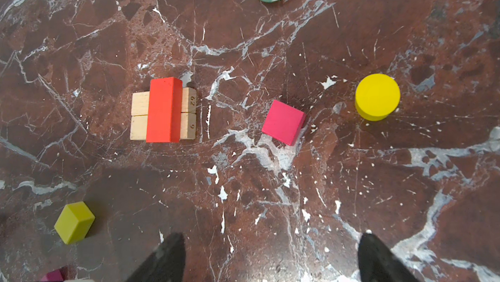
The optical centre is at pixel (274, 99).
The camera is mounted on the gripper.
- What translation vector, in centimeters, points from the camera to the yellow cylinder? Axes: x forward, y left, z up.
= (17.8, -8.1, 0.8)
